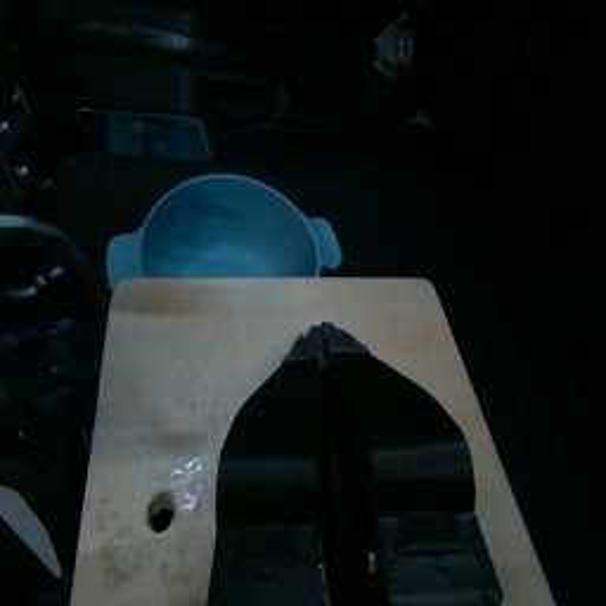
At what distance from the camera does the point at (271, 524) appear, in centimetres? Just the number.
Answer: 7.2
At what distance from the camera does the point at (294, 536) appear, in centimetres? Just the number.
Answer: 7.1
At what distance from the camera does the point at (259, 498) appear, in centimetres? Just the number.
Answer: 7.1
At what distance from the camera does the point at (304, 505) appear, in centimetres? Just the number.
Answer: 7.1
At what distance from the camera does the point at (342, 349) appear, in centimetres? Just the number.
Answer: 11.7
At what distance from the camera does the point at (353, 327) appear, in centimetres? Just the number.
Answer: 17.4
